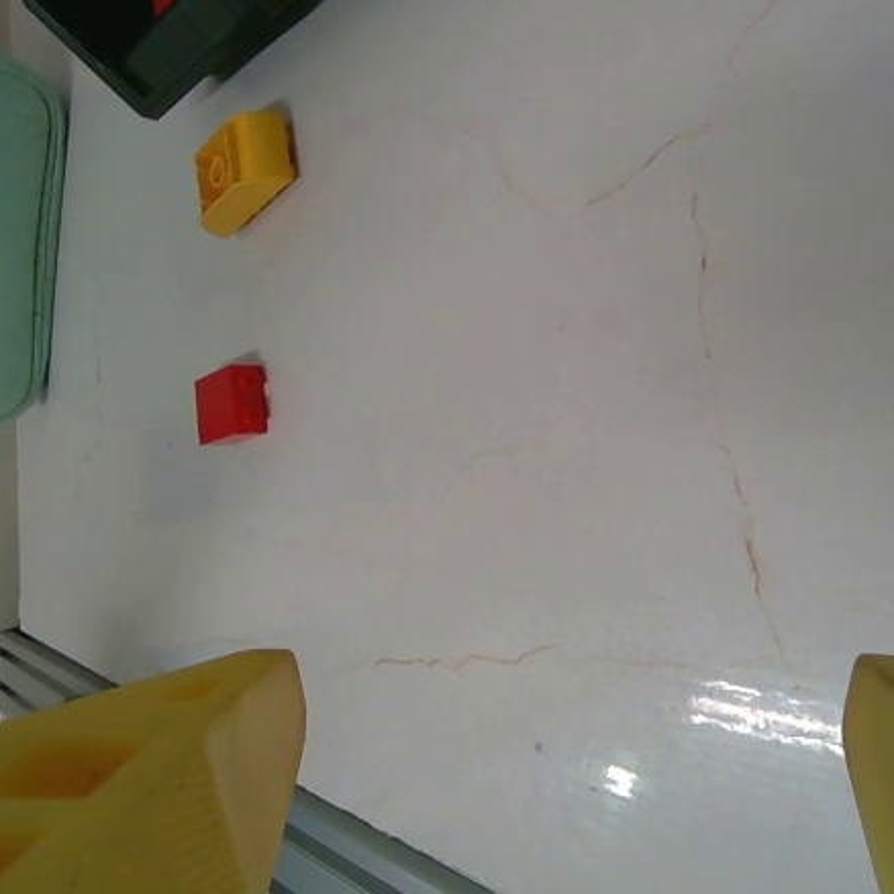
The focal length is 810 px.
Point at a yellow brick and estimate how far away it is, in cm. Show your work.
Position in the image: (243, 170)
Endpoints: (238, 114), (253, 217)
Apparent span = sqrt((253 - 238)^2 + (217 - 114)^2) = 104 px
Actual span ≈ 4.4 cm
Distance = focal length * actual span / apparent span = 810 * 4.4 / 104 = 34.3 cm
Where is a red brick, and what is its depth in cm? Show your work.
Position in the image: (229, 405)
Endpoints: (227, 363), (235, 440)
Apparent span = sqrt((235 - 227)^2 + (440 - 363)^2) = 77 px
Actual span ≈ 3.5 cm
Distance = focal length * actual span / apparent span = 810 * 3.5 / 77 = 36.8 cm
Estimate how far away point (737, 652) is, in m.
0.20
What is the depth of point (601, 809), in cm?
23.0
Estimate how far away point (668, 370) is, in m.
0.21
